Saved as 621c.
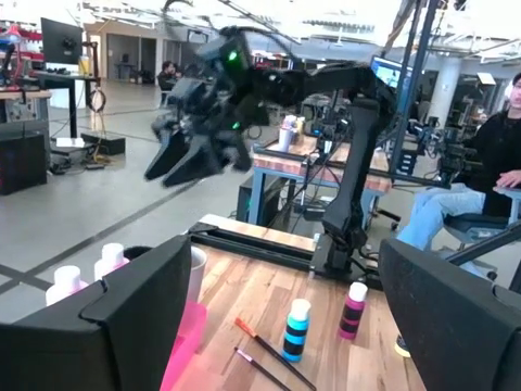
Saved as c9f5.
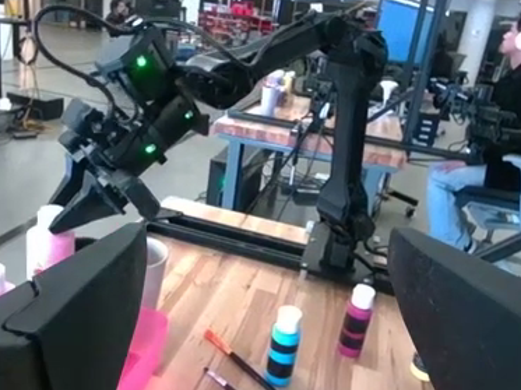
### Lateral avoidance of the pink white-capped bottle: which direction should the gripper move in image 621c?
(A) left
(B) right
(B)

